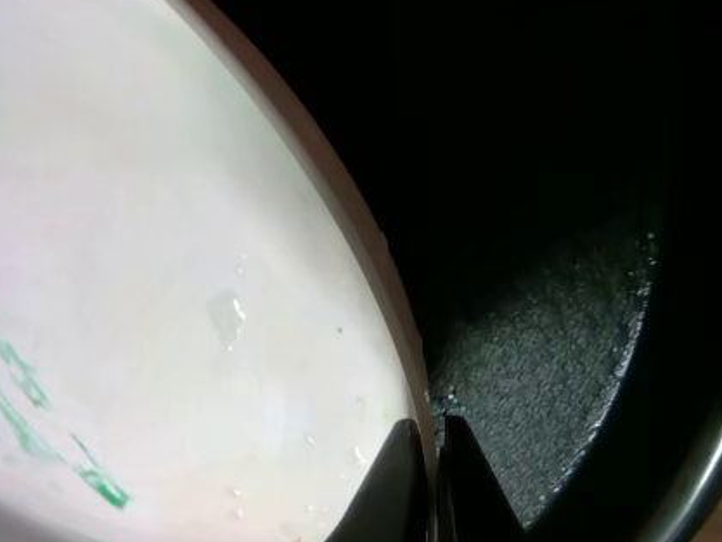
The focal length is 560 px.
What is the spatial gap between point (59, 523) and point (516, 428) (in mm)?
146

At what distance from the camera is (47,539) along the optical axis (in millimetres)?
185

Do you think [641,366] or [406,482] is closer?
[406,482]

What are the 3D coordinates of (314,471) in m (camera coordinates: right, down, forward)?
(-0.010, 0.046, 0.132)

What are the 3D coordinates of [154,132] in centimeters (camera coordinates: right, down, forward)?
(-3.7, -2.5, 10.7)

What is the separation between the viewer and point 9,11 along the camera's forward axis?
10.7 centimetres

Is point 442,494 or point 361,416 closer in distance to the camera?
point 442,494

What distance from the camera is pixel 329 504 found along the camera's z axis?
5.28 inches

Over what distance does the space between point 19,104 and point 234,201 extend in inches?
1.88

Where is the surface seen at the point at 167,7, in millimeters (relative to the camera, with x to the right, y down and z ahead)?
(-32, -44, 97)

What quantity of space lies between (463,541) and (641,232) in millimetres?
60

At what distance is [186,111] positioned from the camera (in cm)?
10.3

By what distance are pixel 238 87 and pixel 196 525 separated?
0.396 ft

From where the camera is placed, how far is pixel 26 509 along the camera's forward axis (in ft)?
0.606

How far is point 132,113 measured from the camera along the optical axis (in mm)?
107

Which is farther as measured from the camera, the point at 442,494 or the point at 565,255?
the point at 565,255

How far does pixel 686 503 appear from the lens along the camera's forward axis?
98 mm

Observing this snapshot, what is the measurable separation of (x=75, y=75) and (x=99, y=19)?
0.040ft

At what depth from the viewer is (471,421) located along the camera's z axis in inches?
4.78

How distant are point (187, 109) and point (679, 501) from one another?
115mm

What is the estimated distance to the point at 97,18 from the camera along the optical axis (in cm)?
10.2
